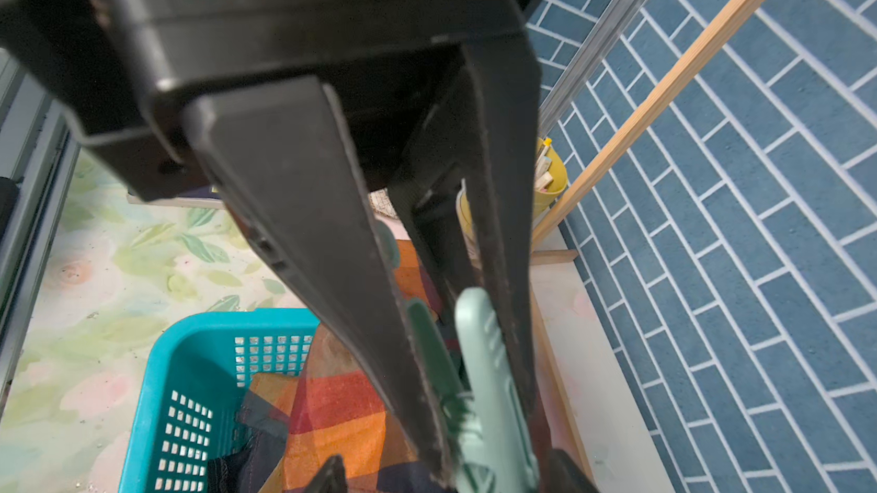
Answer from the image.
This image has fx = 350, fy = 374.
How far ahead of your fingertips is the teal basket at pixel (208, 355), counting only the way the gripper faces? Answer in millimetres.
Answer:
159mm.
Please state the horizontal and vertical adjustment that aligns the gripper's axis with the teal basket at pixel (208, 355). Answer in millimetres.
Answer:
187mm left, 98mm down.
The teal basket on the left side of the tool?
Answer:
Yes.
